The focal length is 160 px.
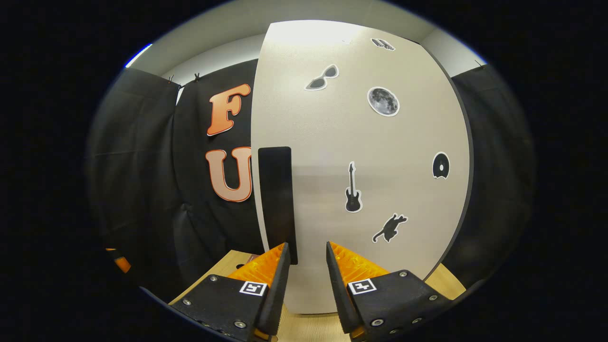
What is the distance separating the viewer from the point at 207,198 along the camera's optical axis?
20.87 inches

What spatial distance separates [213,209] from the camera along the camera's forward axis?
53.6 centimetres

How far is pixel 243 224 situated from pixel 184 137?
1.624 ft

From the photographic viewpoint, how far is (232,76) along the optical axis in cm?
46.4

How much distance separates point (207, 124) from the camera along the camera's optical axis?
1.610 ft

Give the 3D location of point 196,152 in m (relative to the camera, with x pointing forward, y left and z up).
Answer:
(0.499, 0.440, 0.104)

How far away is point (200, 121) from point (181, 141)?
0.13m

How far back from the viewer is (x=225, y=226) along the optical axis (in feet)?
1.79

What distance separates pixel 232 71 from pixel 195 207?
69.2 centimetres

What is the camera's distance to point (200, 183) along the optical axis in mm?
518

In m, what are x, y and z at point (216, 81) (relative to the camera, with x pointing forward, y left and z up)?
(0.460, 0.385, 0.457)

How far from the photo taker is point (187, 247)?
45.3 centimetres

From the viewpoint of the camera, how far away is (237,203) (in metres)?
0.54

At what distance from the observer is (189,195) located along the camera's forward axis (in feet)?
1.69

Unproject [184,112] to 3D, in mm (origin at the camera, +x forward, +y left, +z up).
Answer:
(458, 531, 308)
